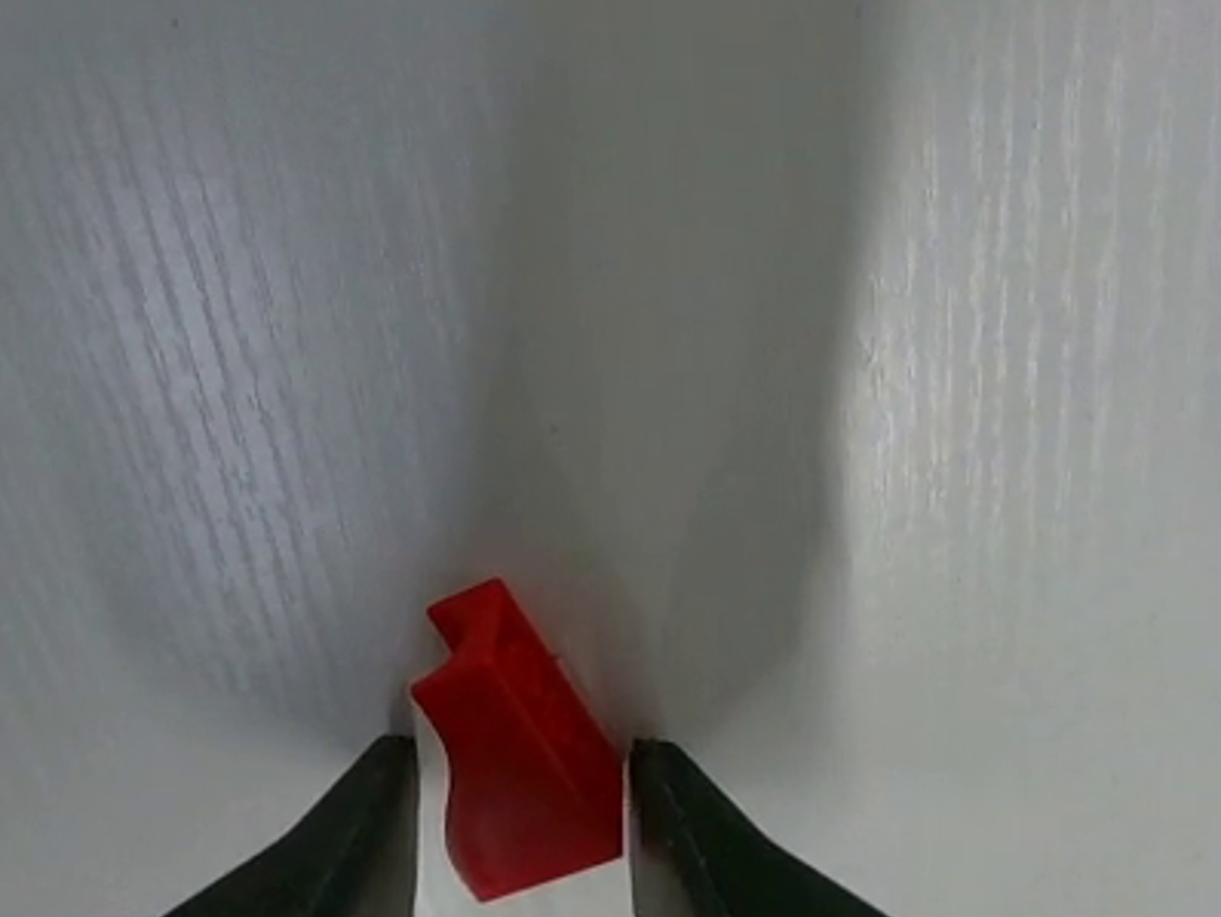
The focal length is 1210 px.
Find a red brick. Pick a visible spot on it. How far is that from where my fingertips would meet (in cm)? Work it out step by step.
Where the fingertips would meet: pixel (521, 761), depth ≈ 14.9 cm
Red brick: pixel (519, 725), depth ≈ 13.2 cm
Ahead = object depth - fingertip depth = 13.2 - 14.9 = -1.7 cm
Right of the fingertips ≈ 0.0 cm
Down from the fingertips ≈ -0.6 cm
Distance = √(ahead² + right² + down²) = √((-1.7)² + 0.0² + (-0.6)²) = 1.8 cm
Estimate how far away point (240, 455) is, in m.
0.127
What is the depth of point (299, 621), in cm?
13.9
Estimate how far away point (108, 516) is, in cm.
13.2
